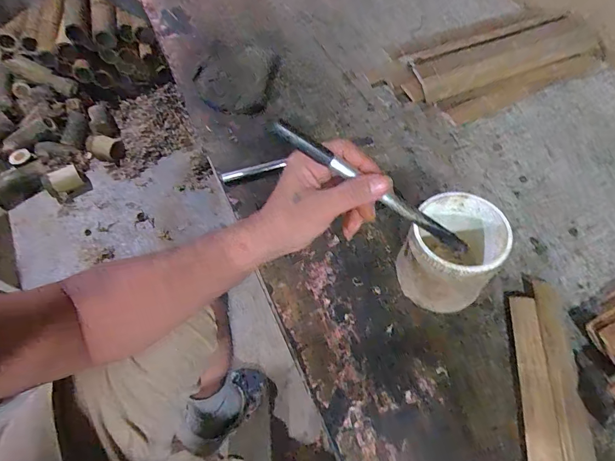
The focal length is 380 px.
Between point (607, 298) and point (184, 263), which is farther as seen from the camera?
point (607, 298)

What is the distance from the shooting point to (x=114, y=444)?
0.40 meters

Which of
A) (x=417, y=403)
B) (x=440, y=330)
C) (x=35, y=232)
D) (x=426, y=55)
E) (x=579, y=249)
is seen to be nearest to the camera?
(x=417, y=403)

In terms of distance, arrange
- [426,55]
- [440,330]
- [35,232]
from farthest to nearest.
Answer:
1. [35,232]
2. [426,55]
3. [440,330]

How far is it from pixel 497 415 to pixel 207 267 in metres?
0.34

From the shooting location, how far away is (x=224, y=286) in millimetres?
368

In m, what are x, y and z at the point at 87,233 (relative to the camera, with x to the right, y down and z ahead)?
(-0.662, 0.009, 1.131)

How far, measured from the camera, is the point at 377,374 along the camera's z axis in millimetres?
423

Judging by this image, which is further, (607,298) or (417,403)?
(607,298)

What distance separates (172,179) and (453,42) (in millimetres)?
892

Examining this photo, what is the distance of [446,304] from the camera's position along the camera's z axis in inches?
17.24

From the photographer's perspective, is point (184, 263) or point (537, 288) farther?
point (537, 288)

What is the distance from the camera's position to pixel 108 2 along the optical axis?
42.37 inches

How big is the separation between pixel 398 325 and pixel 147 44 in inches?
48.31

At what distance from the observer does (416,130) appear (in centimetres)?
62.3

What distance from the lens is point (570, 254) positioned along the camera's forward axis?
19.70 inches

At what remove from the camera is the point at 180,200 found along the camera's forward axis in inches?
46.38

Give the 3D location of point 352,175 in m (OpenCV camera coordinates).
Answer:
(0.038, -0.047, 0.319)

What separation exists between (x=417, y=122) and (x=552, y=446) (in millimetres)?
474

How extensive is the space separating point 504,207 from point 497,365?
22.9cm

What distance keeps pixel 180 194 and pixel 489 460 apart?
1.05m

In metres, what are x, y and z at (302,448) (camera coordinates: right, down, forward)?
(-0.011, 0.493, 0.847)

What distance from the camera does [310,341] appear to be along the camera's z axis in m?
0.44
